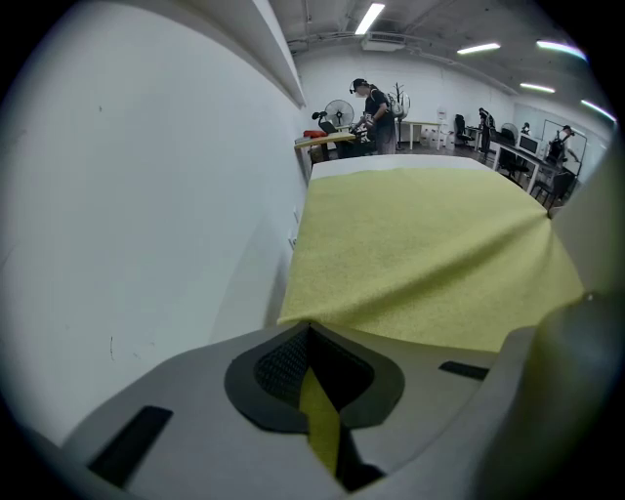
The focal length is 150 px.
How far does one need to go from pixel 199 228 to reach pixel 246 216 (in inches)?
7.31

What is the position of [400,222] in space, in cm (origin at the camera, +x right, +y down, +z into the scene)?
(11.1, -3.3, 16.3)

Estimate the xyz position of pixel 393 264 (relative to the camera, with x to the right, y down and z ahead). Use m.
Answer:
(0.083, 0.016, 0.136)

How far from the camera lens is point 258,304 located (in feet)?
1.338

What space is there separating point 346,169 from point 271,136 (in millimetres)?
665

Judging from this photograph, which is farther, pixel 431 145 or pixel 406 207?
pixel 431 145

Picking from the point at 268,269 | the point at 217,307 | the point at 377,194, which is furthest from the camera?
the point at 268,269

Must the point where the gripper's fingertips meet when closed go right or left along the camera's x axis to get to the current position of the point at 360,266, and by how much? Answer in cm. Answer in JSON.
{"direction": "right", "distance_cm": 4.1}

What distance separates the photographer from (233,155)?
363 mm

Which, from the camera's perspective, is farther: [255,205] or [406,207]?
[255,205]

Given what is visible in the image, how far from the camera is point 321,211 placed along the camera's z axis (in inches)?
7.89

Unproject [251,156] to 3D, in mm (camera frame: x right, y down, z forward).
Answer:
(-221, -343, 468)

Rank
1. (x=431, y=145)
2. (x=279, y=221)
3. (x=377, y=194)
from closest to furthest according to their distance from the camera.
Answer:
(x=377, y=194)
(x=279, y=221)
(x=431, y=145)

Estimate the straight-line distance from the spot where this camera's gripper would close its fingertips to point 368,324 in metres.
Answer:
0.044

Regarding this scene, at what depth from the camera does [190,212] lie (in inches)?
8.68

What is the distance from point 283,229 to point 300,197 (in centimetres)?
62.6

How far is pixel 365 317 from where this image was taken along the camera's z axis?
4.56 inches

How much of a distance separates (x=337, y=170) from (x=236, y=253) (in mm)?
331

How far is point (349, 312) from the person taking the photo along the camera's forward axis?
4.65 inches

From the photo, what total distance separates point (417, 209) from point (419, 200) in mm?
27

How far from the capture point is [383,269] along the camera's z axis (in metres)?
0.135

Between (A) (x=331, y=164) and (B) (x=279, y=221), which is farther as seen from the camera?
(B) (x=279, y=221)

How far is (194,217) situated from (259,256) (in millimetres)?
251

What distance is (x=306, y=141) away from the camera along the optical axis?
139.4 cm

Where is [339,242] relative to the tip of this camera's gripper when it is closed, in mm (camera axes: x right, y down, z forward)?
(23, -60, 47)

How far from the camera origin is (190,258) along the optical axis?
21.3cm

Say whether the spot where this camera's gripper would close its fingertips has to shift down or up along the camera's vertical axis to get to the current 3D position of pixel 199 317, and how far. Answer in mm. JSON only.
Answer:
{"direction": "down", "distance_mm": 69}
